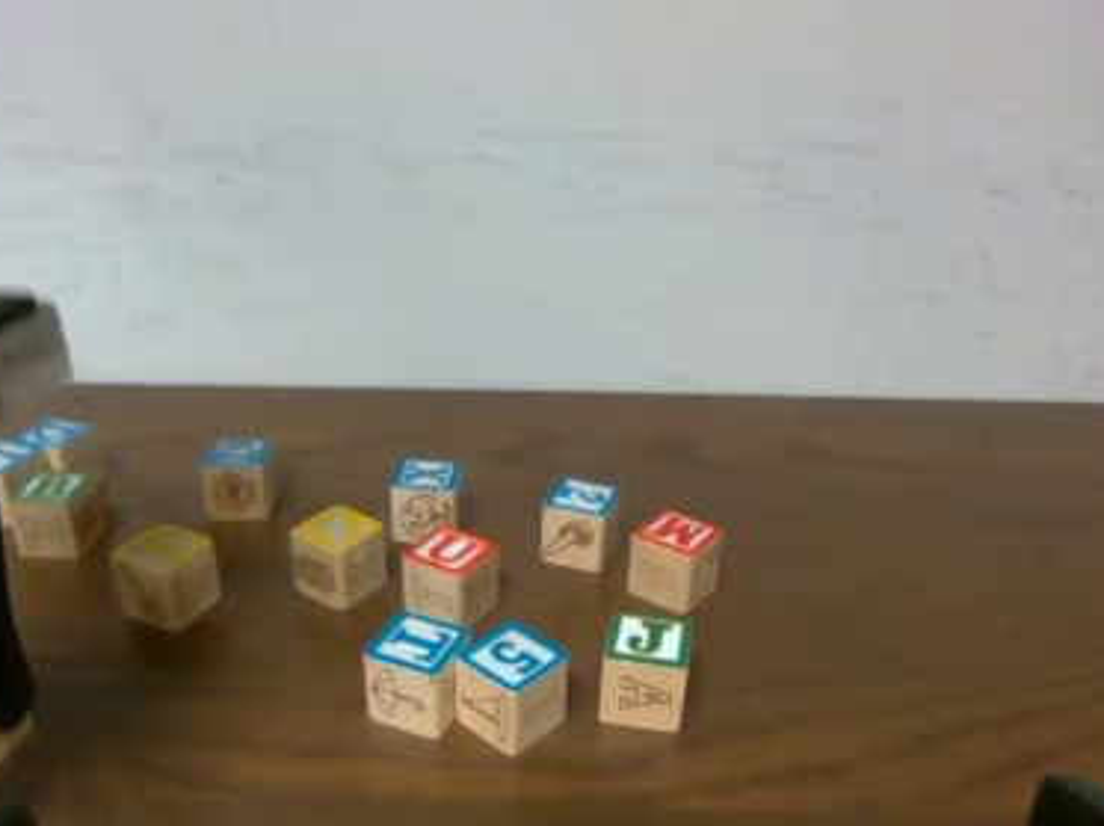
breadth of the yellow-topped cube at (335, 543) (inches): 1.5
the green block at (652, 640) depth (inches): 13.9
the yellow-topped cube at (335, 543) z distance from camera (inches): 15.9
